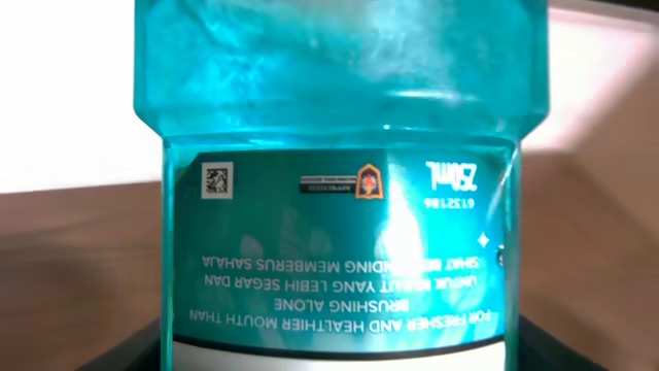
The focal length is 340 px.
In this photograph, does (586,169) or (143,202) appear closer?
(143,202)

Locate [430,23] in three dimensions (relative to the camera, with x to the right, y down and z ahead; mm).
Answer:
(18, -29, 60)

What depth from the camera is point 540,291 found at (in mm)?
628

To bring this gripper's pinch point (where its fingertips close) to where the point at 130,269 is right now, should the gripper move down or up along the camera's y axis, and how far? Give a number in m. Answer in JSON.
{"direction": "down", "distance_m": 0.090}

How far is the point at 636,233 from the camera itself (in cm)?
80.8

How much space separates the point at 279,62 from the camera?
0.200 ft

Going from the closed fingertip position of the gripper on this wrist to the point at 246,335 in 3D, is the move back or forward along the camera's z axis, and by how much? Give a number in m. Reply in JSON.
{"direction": "back", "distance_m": 0.040}

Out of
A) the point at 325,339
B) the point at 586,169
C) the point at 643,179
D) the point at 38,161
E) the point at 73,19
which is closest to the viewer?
the point at 325,339

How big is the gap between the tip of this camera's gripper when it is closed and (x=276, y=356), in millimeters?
42

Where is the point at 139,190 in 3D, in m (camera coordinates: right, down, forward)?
(-0.337, 0.007, 0.583)

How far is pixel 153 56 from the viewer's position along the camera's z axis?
0.221ft

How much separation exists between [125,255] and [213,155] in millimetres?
541

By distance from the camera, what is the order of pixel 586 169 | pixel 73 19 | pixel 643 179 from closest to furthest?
pixel 73 19 → pixel 643 179 → pixel 586 169

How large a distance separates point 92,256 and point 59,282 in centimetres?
5.0

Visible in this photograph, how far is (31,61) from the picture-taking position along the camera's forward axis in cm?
40.5

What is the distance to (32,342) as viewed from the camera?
1.333 ft

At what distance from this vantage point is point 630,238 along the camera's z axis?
0.79 metres

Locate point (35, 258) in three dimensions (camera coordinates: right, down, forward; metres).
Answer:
(-0.422, 0.103, 0.471)

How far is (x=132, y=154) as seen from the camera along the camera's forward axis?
541 mm

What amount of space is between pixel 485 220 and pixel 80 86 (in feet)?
1.79

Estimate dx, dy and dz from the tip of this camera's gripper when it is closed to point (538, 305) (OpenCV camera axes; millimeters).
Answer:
(377, 185, 509)

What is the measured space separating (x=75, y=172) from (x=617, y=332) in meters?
0.98

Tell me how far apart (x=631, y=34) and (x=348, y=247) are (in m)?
0.91

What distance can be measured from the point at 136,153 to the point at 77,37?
0.19 metres

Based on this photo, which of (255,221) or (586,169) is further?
(586,169)

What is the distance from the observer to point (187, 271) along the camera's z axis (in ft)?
0.20

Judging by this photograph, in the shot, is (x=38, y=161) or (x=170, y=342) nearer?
(x=170, y=342)
